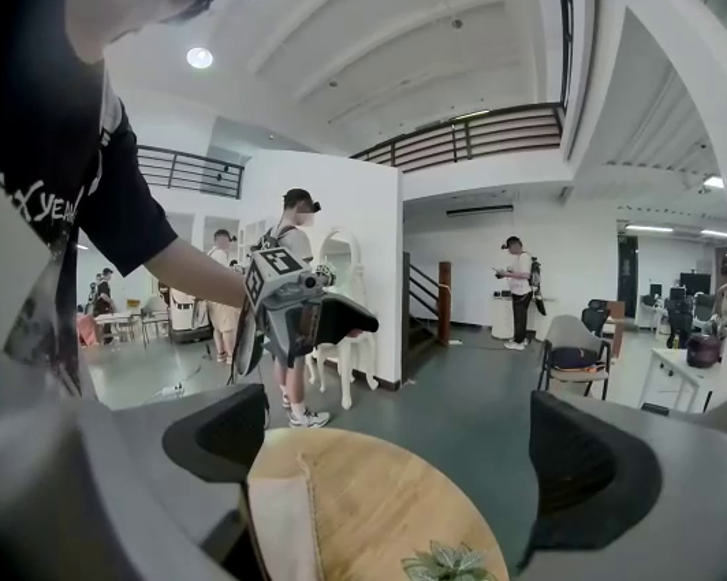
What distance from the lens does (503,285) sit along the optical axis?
3.322 metres

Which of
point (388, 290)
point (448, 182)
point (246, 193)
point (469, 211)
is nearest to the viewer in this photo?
point (388, 290)

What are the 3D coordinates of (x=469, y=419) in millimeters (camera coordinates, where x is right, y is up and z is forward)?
(776, -980, 1293)

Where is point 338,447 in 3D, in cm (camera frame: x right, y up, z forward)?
(-6.3, -33.9, 39.0)

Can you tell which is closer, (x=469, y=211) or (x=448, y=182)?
(x=448, y=182)

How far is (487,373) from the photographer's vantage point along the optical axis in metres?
1.946

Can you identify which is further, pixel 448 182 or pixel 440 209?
pixel 440 209

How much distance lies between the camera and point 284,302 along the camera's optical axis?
292 mm

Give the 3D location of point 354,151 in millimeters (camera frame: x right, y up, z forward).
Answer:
(-395, 4677, 6276)

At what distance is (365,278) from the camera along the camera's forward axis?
1955 mm

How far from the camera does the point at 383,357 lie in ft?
6.122

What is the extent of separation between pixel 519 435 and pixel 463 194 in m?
3.003

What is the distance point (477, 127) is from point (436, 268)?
270.7cm

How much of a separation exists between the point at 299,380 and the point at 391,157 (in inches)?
149.78

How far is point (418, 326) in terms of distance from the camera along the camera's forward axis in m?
3.006

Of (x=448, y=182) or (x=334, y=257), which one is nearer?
(x=334, y=257)

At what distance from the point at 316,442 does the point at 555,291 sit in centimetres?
414.6

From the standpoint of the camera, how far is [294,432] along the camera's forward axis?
0.434 m

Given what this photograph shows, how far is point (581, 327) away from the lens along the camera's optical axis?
3.625 ft

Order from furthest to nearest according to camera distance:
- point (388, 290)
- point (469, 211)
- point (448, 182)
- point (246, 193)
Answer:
point (246, 193) > point (469, 211) > point (448, 182) > point (388, 290)

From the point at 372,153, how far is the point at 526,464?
489.4 centimetres

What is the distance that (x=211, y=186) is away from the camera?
4.028 meters

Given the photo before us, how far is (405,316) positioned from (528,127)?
3.148 meters
